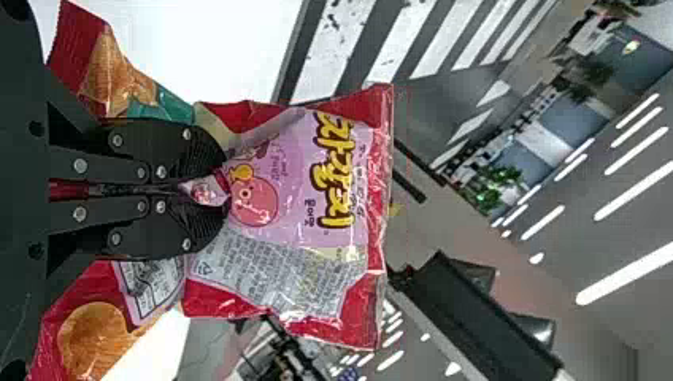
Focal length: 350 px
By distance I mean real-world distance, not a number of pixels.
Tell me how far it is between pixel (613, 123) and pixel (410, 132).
around 10.67 metres
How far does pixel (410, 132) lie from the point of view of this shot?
around 4.38 metres
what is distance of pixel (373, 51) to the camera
around 2.29 metres
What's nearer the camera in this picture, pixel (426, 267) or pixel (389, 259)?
pixel (426, 267)
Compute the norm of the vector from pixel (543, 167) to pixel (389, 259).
around 12.68 metres
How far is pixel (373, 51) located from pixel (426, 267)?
around 1.44 metres
